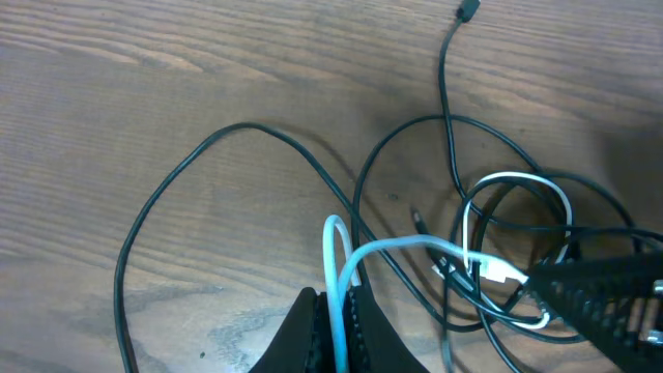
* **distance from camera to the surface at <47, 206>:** 27.0 cm
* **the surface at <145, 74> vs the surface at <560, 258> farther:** the surface at <145, 74>
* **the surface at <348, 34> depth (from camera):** 31.4 cm
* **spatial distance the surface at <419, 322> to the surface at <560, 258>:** 12.1 cm
